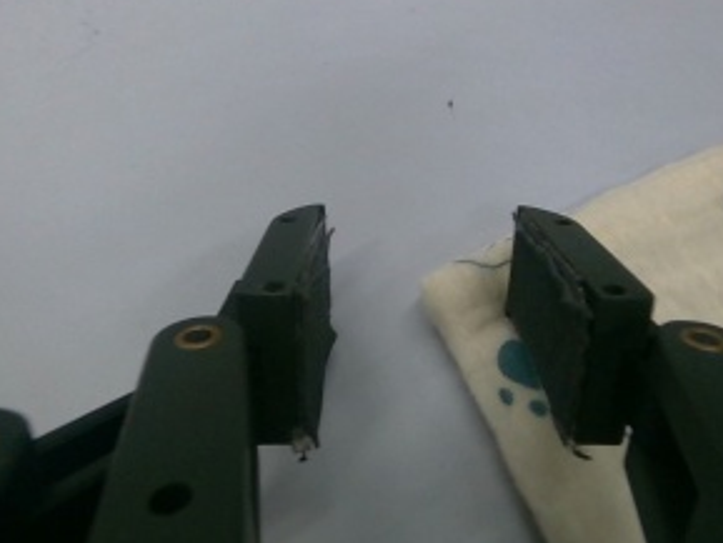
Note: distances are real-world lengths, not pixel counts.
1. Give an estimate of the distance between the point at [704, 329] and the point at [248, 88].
0.118 m
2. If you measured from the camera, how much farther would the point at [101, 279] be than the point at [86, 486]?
0.056 m
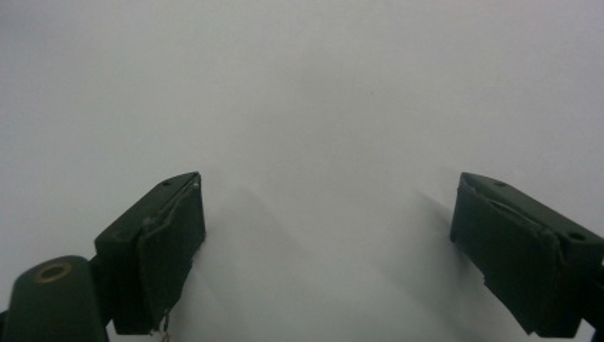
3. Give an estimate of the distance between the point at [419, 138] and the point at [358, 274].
0.061 m
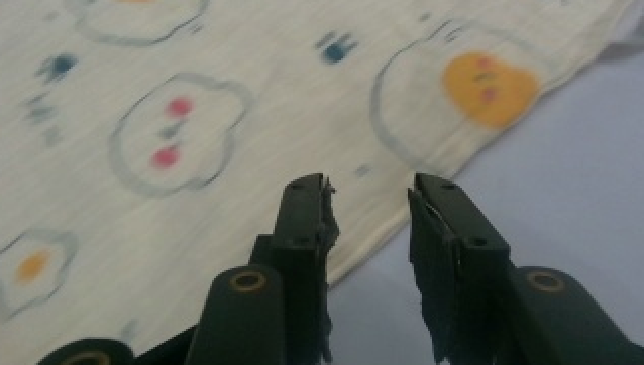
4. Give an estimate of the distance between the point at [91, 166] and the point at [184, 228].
0.048 m
